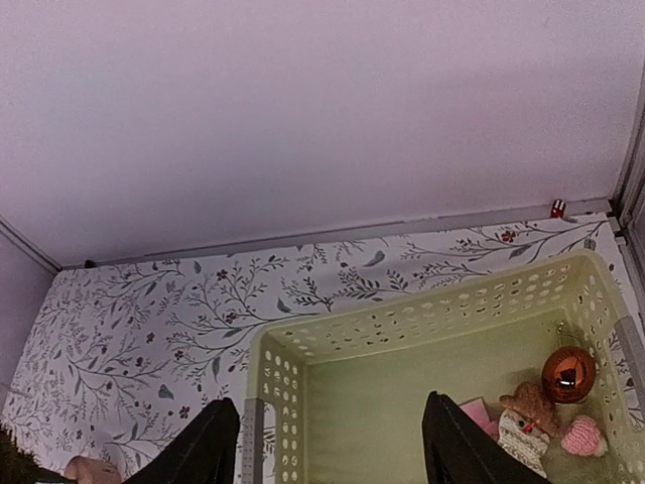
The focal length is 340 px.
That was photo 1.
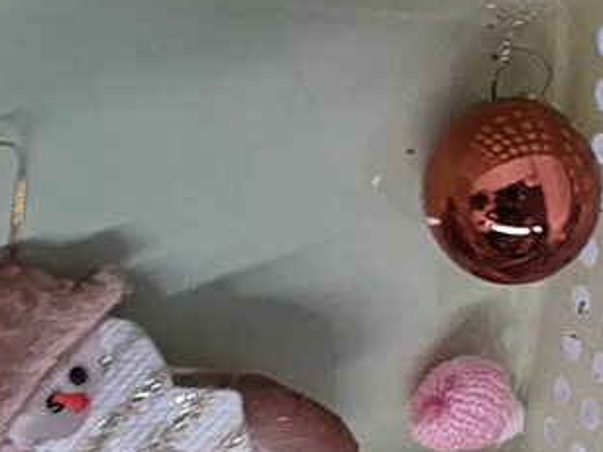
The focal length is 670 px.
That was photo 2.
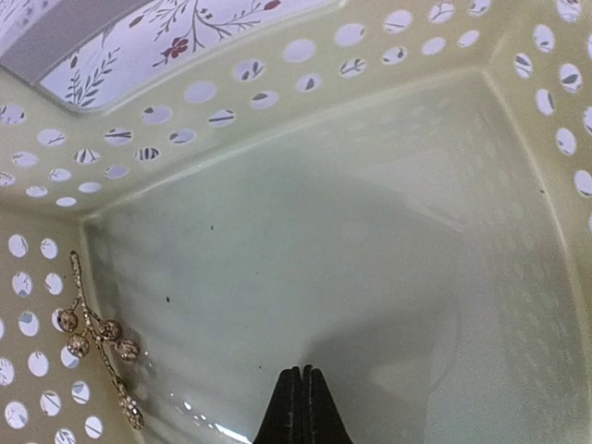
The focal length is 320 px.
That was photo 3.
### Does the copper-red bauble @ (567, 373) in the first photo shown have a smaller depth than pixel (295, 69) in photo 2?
No

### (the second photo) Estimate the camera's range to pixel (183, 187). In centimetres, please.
Approx. 18.1 centimetres

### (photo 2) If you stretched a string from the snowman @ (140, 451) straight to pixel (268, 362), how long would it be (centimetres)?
Approx. 4.9 centimetres

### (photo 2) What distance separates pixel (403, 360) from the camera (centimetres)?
Approx. 20.8 centimetres

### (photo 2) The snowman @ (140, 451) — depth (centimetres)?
Approx. 16.5 centimetres

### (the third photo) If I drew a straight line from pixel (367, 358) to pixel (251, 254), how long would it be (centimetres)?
Approx. 5.3 centimetres

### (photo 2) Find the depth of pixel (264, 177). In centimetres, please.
Approx. 18.4 centimetres

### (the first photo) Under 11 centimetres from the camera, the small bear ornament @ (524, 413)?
No

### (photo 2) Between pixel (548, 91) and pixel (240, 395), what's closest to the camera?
Pixel (240, 395)

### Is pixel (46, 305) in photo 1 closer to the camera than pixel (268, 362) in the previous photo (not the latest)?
No

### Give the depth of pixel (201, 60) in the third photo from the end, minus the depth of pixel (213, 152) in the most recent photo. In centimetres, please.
17.0 centimetres

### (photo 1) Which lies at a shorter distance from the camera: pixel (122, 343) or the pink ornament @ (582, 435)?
The pink ornament @ (582, 435)

